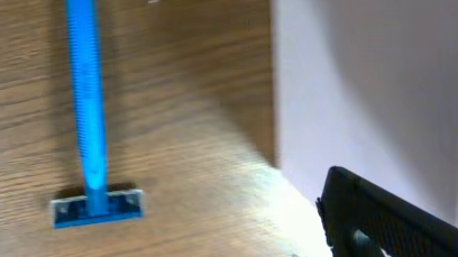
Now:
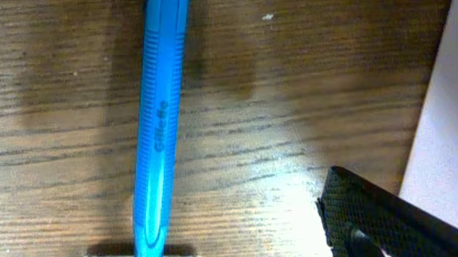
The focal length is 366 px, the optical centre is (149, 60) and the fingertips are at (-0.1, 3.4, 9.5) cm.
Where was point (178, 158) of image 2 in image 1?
[109, 116]
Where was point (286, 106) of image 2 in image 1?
[181, 63]
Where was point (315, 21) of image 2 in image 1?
[187, 1]
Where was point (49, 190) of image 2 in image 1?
[18, 149]
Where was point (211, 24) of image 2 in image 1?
[115, 10]
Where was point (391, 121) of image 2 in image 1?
[258, 66]
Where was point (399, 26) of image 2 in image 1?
out of view
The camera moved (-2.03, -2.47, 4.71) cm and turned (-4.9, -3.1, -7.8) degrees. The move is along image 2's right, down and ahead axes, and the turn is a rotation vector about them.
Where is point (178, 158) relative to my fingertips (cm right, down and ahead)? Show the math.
Match in image 1: (109, 116)
Lens distortion: small
Corrected for the turn = (109, 116) rotated by (4.9, 3.1, 7.8) degrees = (124, 80)
Disparity in y = 80 - 158 = -78 px
Pixels from centre = 80 - 60 = 20 px
Depth = (focal length * move down - pixels from centre * move ahead) / disparity = (366 * (-2.47) - 20 * 4.71) / (-78) = (-904.02 - 94.2) / (-78) = -998.22 / (-78) = 12.8 cm
Right of the camera = (x - centre x) * depth / focal length = (178 - 149) * 12.8 / 366 = 1.0 cm
Down from the camera = (y - centre y) * depth / focal length = (158 - 60) * 12.8 / 366 = 3.4 cm
From the fingertips = (right, down, depth) - fingertips = (1.0, 3.4, 12.8) - (-0.1, 3.4, 9.5) = (1.1, 0.0, 3.3) cm
Would the fingertips close on that exact spot? no
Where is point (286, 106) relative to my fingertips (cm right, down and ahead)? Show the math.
Match in image 1: (181, 63)
Lens distortion: small
Corrected for the turn = (181, 63) rotated by (4.9, 3.1, 7.8) degrees = (203, 37)
Disparity in x = 203 - 286 = -83 px
Pixels from centre = 203 - 149 = 54 px
Depth = (focal length * move right - pixels from centre * move ahead) / disparity = (366 * (-2.03) - 54 * 4.71) / (-83) = (-742.98 - 254.34) / (-83) = -997.32 / (-83) = 12.0 cm
Right of the camera = (x - centre x) * depth / focal length = (286 - 149) * 12.0 / 366 = 4.5 cm
Down from the camera = (y - centre y) * depth / focal length = (106 - 60) * 12.0 / 366 = 1.5 cm
From the fingertips = (right, down, depth) - fingertips = (4.5, 1.5, 12.0) - (-0.1, 3.4, 9.5) = (4.6, -1.9, 2.5) cm
Would the fingertips close on that exact spot? no
